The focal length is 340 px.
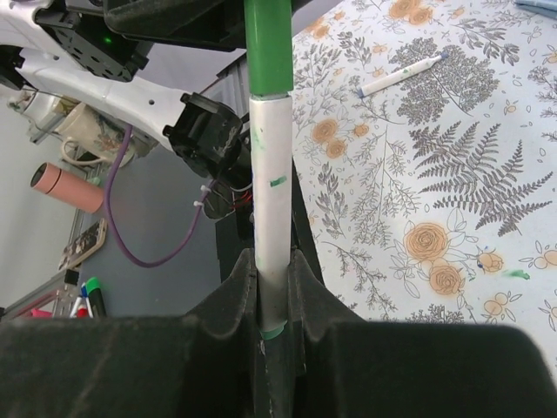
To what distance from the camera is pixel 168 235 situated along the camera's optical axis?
580 millimetres

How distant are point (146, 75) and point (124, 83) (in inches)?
12.69

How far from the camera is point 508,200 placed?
304mm

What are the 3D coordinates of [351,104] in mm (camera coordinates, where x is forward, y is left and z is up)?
(465, -99, 148)

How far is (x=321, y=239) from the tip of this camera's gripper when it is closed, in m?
0.256

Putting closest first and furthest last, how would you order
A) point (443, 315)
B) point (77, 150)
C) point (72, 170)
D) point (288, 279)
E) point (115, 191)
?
1. point (288, 279)
2. point (443, 315)
3. point (115, 191)
4. point (77, 150)
5. point (72, 170)

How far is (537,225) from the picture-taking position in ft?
0.931

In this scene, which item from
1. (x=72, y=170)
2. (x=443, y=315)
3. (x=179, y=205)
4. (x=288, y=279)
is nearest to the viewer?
(x=288, y=279)

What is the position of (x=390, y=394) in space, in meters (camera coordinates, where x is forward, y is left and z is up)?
(0.030, -0.010, -0.016)

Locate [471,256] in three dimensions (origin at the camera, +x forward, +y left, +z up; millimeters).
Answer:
(302, -171, -39)

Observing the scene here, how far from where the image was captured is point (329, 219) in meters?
0.405

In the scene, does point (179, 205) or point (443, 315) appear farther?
point (179, 205)

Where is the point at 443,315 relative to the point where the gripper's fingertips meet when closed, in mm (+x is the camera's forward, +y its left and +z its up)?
(146, -145, -70)

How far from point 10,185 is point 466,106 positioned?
123.4 centimetres

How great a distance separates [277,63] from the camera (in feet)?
0.287

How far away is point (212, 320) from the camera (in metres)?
0.074

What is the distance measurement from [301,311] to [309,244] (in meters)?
0.328

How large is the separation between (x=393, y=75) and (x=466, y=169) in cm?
16.5

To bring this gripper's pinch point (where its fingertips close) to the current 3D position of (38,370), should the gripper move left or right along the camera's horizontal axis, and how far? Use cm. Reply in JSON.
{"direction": "left", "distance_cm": 2.1}

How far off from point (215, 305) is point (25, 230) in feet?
3.679

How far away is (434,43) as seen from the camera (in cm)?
42.8

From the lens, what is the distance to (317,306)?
3.32 inches

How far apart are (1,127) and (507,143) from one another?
55.17 inches

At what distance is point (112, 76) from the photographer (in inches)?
10.61

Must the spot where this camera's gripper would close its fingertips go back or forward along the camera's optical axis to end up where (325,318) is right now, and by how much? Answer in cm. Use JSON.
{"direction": "back", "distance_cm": 7.2}

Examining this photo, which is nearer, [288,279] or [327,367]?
[327,367]

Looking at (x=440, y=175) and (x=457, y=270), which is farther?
(x=440, y=175)
